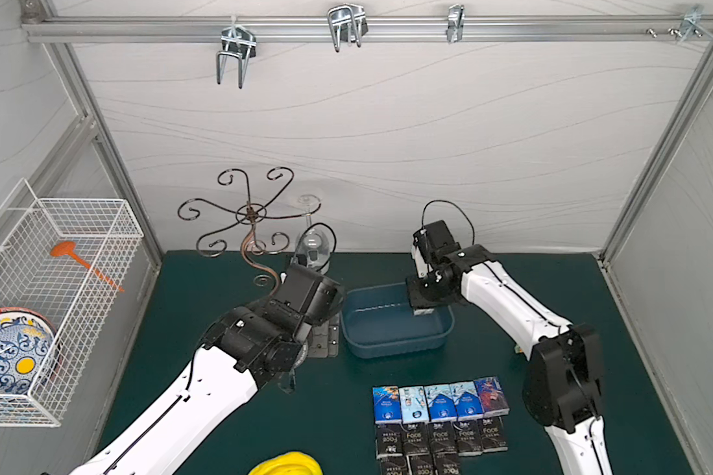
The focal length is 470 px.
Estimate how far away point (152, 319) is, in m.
1.14
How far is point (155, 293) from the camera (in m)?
1.18
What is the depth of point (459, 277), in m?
0.75
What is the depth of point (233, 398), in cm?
47.9
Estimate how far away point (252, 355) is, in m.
0.49
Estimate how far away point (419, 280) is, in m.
0.94
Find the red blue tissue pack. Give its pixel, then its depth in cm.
(490, 389), 95.9 cm
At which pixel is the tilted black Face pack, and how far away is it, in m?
(423, 468), 0.863 m
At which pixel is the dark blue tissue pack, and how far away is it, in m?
(386, 399), 0.944 m
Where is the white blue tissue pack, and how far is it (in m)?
(416, 409), 0.932 m
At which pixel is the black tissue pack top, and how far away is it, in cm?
(494, 436), 90.5 cm
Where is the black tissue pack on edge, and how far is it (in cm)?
(394, 471), 85.6 cm
